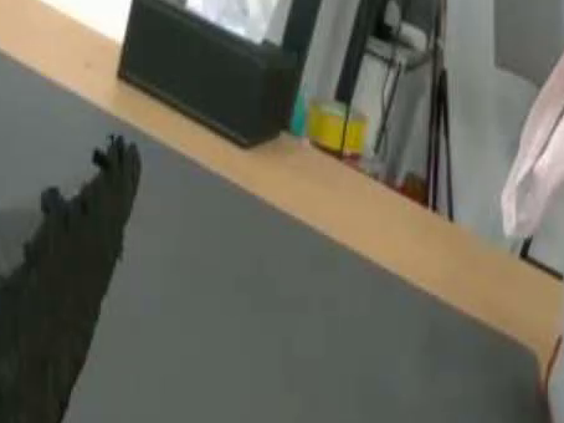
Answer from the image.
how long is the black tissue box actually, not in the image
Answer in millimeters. 237
